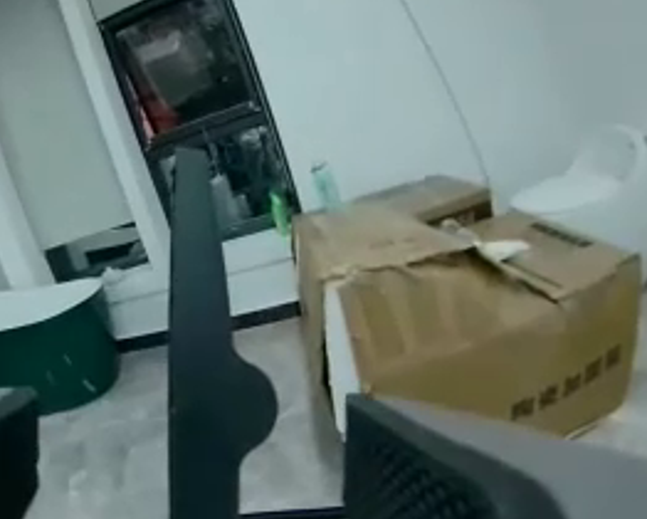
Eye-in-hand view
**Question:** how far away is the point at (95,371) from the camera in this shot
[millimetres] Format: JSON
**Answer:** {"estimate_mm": 1543}

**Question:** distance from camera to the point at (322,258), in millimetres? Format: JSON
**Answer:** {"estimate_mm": 808}

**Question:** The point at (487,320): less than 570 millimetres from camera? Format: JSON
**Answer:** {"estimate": false}

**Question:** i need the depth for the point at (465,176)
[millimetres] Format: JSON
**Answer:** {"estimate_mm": 1828}

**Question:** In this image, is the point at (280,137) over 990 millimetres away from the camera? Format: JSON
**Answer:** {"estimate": true}

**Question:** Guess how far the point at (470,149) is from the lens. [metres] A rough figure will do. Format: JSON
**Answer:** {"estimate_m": 1.79}

